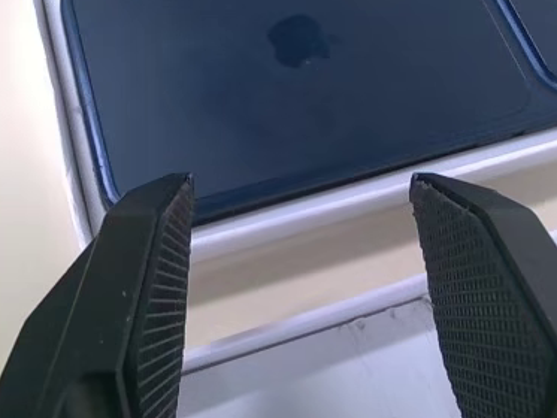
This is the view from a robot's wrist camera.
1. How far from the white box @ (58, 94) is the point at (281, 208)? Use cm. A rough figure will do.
6 centimetres
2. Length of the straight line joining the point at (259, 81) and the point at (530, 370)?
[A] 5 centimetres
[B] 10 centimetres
B
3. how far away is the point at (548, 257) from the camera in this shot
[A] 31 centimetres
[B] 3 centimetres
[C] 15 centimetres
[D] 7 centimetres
D
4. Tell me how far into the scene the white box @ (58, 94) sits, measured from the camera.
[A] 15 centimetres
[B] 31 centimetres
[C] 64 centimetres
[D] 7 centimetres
A
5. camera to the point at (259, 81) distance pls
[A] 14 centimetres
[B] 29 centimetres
A
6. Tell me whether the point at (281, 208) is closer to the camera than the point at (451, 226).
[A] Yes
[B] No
B
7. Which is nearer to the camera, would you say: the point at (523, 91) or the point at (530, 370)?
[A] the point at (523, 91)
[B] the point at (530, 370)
B
